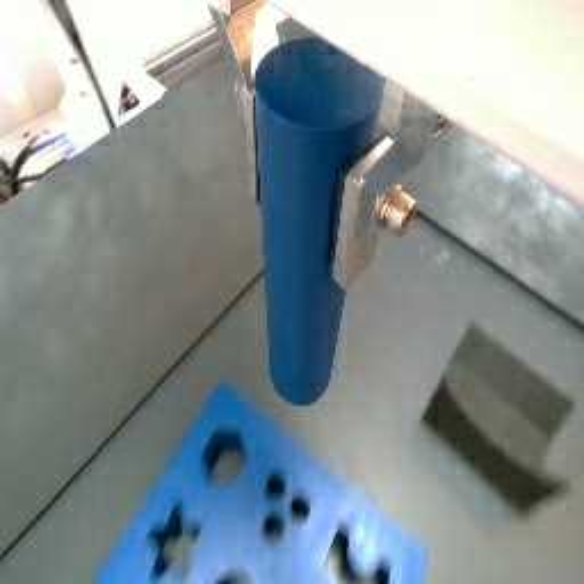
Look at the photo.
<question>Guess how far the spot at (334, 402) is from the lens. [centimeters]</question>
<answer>41.9</answer>
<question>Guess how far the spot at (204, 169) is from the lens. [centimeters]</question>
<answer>45.1</answer>
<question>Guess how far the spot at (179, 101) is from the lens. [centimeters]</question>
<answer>43.3</answer>
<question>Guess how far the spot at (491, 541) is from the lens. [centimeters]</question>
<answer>35.1</answer>
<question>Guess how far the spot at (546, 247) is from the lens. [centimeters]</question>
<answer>47.5</answer>
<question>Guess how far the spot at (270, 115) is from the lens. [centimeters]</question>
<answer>11.2</answer>
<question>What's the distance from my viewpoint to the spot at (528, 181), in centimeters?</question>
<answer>48.2</answer>
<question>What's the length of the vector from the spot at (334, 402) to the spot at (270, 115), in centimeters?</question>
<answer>34.2</answer>
